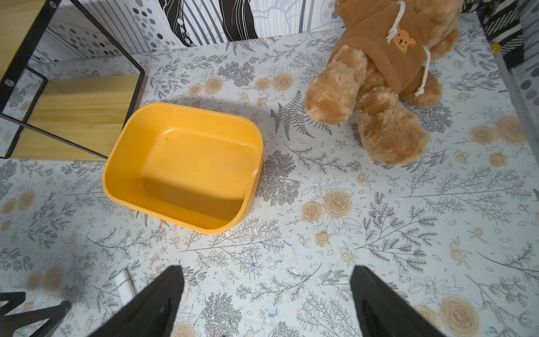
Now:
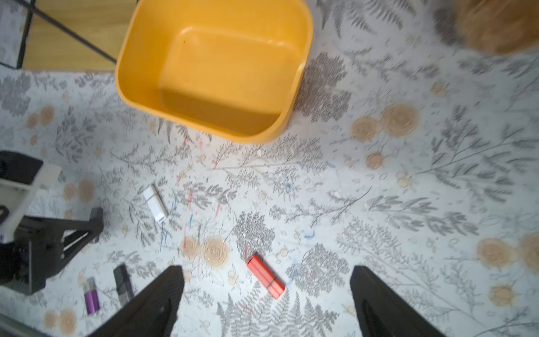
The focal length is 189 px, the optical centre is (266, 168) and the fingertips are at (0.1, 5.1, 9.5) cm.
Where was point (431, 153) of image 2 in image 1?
[364, 231]
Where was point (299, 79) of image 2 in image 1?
[258, 172]
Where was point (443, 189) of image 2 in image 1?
[377, 261]
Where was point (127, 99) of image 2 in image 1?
[110, 194]
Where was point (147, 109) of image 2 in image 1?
[128, 204]
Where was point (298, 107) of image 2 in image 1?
[260, 193]
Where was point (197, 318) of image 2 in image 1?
out of view
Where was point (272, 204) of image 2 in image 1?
[239, 283]
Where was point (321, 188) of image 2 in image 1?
[281, 265]
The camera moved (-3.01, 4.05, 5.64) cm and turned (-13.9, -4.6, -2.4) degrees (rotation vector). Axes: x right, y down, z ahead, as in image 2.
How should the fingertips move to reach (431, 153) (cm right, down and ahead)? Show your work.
Same point in image 1: (364, 231)
Lens distortion: small
Corrected for the turn = (364, 231) rotated by (13.9, 4.6, 2.4) degrees = (377, 189)
Shift in x = 377 - 431 = -54 px
Pixels from centre = 377 - 266 = 111 px
Depth = (focal length · move right - pixels from centre · move ahead) / shift = (189 · (-3.01) - 111 · 5.64) / (-54) = (-568.89 - 626.04) / (-54) = -1194.93 / (-54) = 22.1 cm
Right of the camera ≈ 19.3 cm
Down from the camera ≈ -1.6 cm
Offset = (right, down, depth) - fingertips = (19.3, -1.6, 22.1) - (0.1, 5.1, 9.5) = (19.2, -6.7, 12.6) cm
Between the fingers? no
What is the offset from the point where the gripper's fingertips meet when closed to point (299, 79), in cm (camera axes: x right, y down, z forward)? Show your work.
Same point in image 1: (258, 172)
Lens distortion: small, but non-square pixels can throw off triangulation
Depth ≈ 20.1 cm
Right of the camera ≈ 3.5 cm
Down from the camera ≈ -8.8 cm
Offset = (right, down, depth) - fingertips = (3.5, -8.8, 20.1) - (0.1, 5.1, 9.5) = (3.4, -13.9, 10.6) cm
Between the fingers? no
